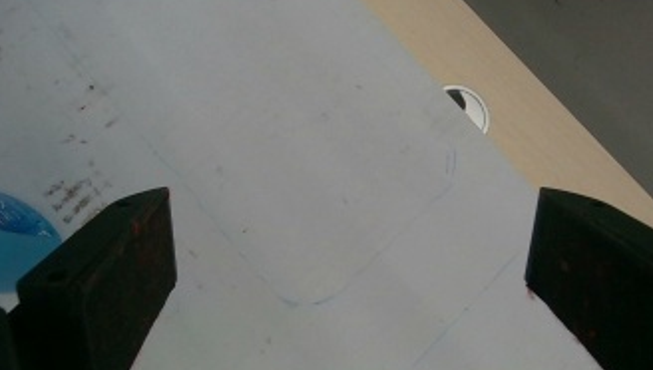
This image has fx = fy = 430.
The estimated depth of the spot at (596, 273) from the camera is 8 centimetres.
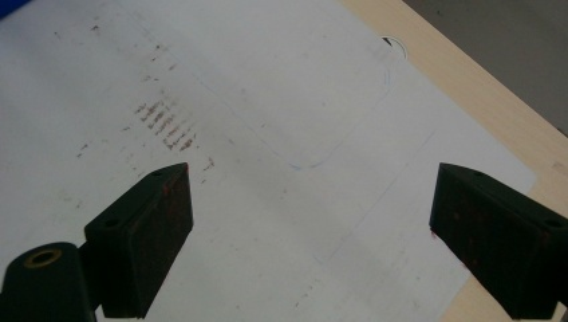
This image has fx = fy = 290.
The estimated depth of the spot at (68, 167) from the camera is 30 centimetres.
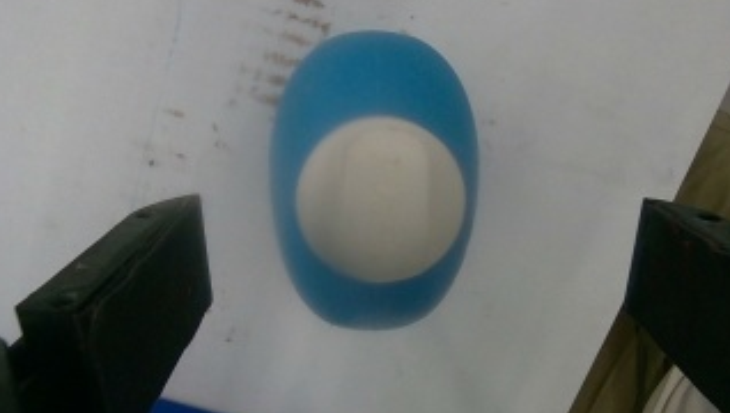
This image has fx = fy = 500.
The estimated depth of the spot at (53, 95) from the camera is 30 centimetres.
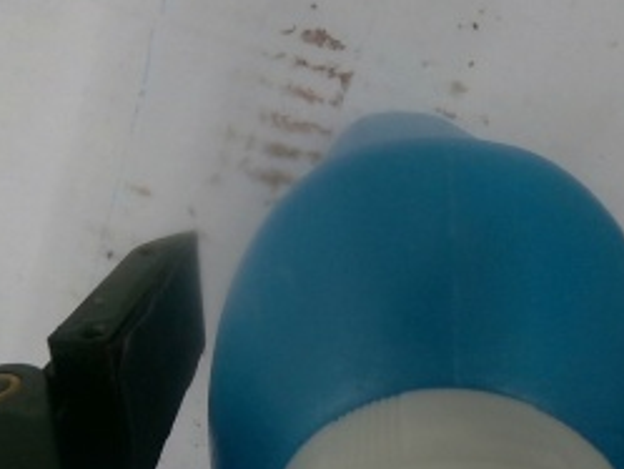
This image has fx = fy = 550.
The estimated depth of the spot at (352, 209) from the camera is 8 centimetres.
